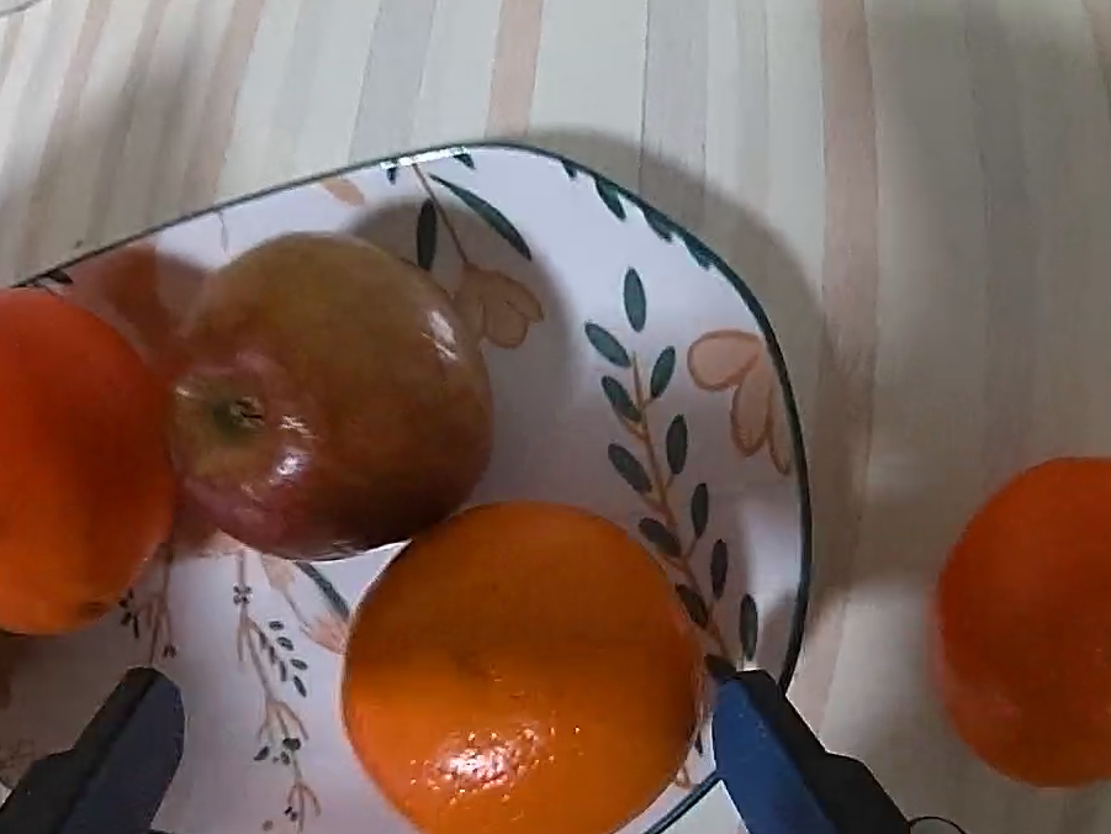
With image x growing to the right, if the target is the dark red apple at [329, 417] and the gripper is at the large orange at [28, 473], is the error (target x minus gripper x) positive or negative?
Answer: positive
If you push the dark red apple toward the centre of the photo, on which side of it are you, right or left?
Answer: left
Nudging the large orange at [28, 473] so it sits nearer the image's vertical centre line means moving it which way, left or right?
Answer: right
